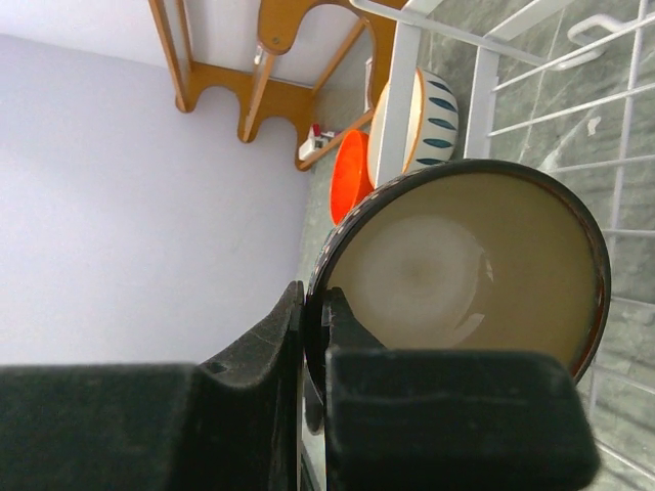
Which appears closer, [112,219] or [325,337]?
[325,337]

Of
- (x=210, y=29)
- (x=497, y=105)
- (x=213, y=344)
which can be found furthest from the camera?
(x=213, y=344)

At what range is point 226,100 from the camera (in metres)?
0.903

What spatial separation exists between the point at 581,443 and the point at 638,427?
199 millimetres

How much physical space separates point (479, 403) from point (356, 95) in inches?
26.18

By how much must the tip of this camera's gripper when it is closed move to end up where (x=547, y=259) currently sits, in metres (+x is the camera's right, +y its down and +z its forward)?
(0.082, -0.011, 0.000)

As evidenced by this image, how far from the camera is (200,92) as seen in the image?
87.3cm

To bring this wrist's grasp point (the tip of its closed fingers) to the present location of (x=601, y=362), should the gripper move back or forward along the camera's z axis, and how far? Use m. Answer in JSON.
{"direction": "forward", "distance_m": 0.048}

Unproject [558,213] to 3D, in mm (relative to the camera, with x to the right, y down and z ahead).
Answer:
(79, -10, 141)

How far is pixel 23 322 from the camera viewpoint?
83.3cm

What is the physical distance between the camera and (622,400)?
185 mm

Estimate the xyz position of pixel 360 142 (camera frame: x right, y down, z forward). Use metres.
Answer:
(0.027, -0.106, 0.425)

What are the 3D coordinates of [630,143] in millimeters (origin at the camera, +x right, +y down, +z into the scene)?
(146, -49, 196)

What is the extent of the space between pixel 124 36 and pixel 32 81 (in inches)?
9.21

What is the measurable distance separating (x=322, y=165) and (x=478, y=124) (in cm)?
61.7

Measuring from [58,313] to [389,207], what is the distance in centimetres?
94.7

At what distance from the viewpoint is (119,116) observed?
854mm

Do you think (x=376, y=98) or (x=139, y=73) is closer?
(x=376, y=98)

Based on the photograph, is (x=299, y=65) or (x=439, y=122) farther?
(x=299, y=65)

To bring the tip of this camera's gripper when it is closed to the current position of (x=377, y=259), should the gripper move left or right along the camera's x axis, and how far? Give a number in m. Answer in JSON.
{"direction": "right", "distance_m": 0.019}

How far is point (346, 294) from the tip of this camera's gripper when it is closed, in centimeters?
0.8

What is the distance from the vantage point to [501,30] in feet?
0.704

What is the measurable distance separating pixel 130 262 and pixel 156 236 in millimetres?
78

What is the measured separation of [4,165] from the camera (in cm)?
81.1

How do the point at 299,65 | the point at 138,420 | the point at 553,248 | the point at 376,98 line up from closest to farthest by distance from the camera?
1. the point at 138,420
2. the point at 553,248
3. the point at 376,98
4. the point at 299,65

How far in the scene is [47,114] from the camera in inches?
32.41

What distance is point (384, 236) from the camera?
15.0cm
